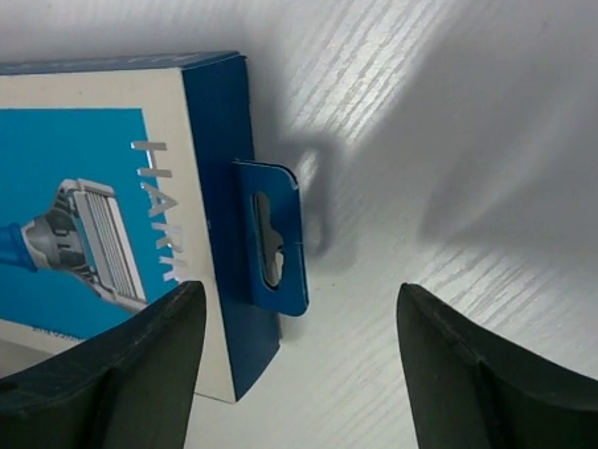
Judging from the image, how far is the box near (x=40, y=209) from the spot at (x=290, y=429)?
13.3 cm
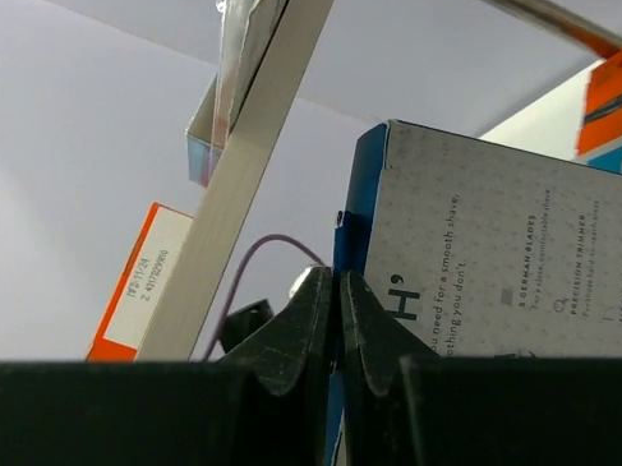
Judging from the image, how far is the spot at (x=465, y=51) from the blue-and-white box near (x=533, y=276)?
62.1 cm
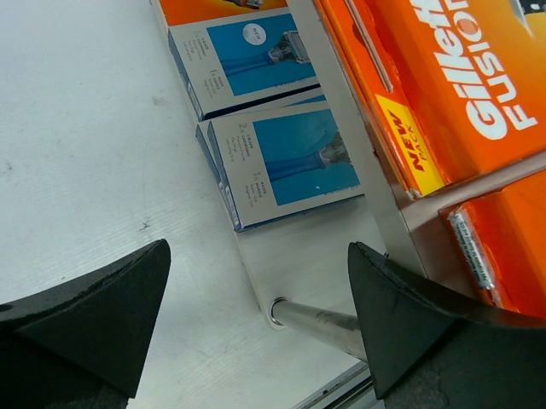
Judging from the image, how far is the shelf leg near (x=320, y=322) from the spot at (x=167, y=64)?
40.5 cm
